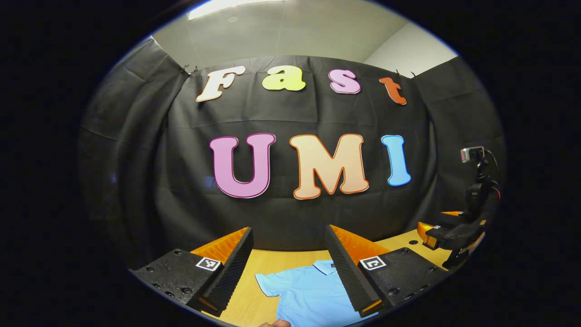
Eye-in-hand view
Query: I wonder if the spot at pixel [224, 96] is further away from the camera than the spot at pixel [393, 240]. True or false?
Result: true
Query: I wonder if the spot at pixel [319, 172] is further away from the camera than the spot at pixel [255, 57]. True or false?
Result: false
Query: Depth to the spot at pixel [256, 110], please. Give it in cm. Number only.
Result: 64.8
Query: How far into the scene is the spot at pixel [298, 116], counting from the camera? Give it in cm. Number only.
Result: 63.4
